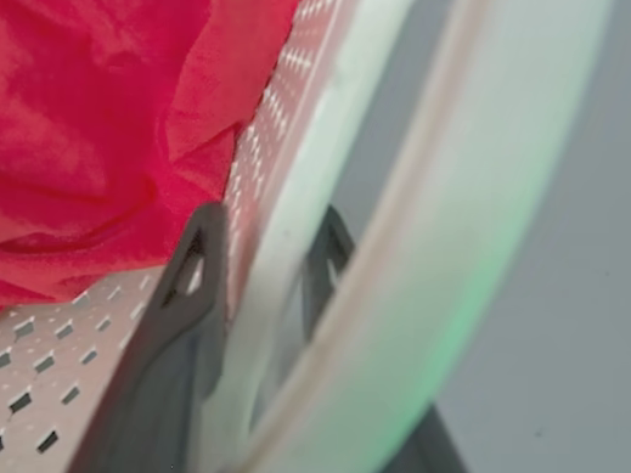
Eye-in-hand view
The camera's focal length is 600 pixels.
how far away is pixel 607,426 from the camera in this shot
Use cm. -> I'd estimate 24.7 cm.
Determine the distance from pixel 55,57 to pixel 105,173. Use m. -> My estimate is 0.036 m.
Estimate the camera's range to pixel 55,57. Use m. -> 0.159 m from the camera.
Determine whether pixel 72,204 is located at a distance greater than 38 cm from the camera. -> no
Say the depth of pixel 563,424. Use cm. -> Its depth is about 24.6 cm.
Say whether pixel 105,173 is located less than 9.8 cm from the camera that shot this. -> no
